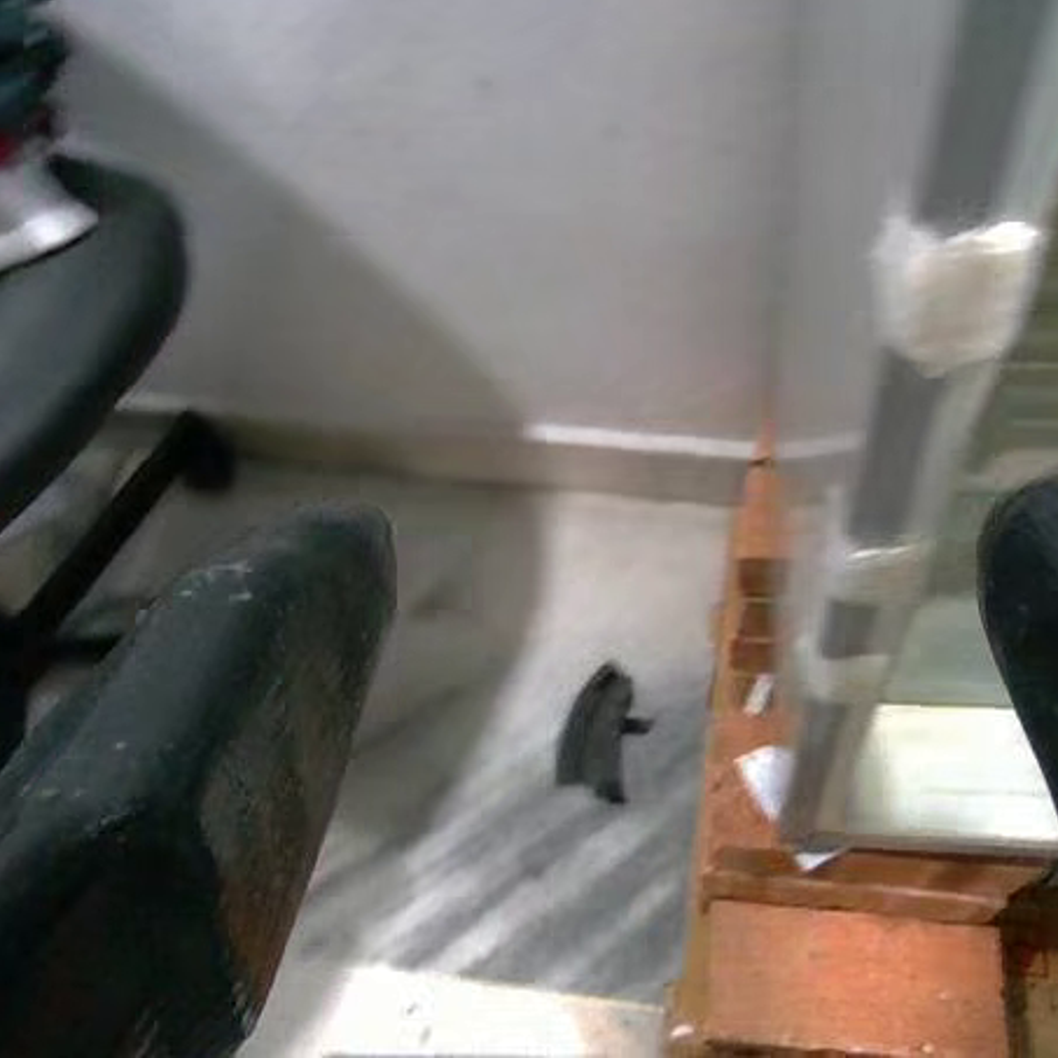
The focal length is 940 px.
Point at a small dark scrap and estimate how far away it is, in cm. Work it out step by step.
Pixel: (606, 729)
Opposite edges: (585, 787), (625, 670)
Size in the image = √((625 - 585)² + (787 - 670)²) = 124 px
Physical size ≈ 11.4 cm
Distance = focal length × physical size / size in the image = 940 × 11.4 / 124 = 86.4 cm
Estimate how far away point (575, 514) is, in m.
1.011
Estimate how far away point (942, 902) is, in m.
0.662
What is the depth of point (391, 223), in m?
0.817
